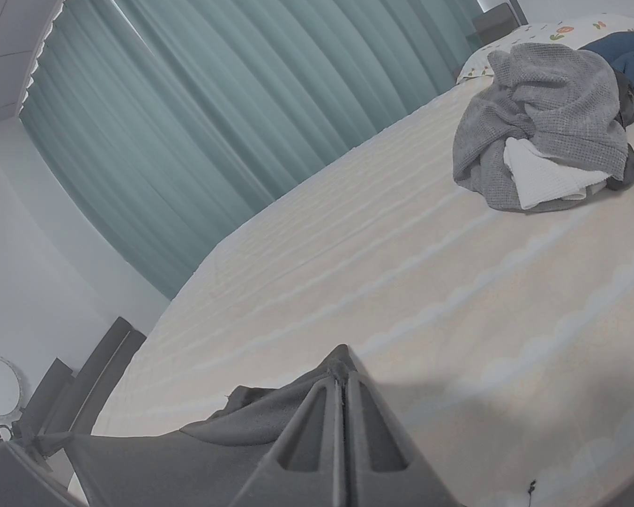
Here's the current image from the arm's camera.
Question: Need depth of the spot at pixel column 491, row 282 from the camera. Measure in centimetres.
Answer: The camera is 17.5 centimetres from the spot at pixel column 491, row 282.

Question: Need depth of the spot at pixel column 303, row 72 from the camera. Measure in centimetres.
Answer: The camera is 115.1 centimetres from the spot at pixel column 303, row 72.

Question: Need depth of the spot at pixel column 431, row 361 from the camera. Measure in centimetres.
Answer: The camera is 16.5 centimetres from the spot at pixel column 431, row 361.

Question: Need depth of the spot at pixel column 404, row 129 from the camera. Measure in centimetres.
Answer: The camera is 74.6 centimetres from the spot at pixel column 404, row 129.

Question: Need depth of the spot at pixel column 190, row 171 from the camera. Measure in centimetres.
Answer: The camera is 152.8 centimetres from the spot at pixel column 190, row 171.

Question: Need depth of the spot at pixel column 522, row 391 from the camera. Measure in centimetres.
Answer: The camera is 10.5 centimetres from the spot at pixel column 522, row 391.

